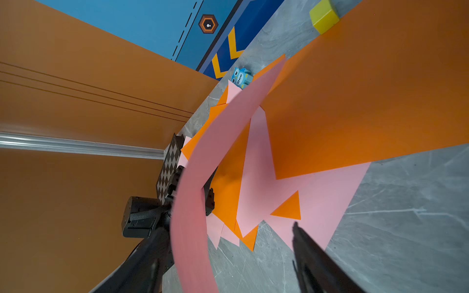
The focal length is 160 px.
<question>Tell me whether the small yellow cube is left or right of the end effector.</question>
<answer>right</answer>
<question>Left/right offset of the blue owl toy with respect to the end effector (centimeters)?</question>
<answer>right: 2.8</answer>
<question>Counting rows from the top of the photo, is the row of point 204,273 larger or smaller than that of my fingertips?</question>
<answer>larger</answer>
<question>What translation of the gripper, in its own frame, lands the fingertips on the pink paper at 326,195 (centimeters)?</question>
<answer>right: 14.4; down: 8.8; forward: 12.6</answer>
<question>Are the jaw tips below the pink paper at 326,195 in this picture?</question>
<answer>yep</answer>
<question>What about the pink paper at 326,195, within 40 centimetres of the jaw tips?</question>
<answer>yep</answer>
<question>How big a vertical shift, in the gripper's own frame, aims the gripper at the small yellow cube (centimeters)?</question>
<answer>up: 14.1</answer>
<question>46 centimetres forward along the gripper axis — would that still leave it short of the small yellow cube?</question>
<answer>nope</answer>
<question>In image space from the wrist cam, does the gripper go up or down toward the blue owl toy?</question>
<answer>up</answer>
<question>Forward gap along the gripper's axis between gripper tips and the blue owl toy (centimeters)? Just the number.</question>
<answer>38.5</answer>
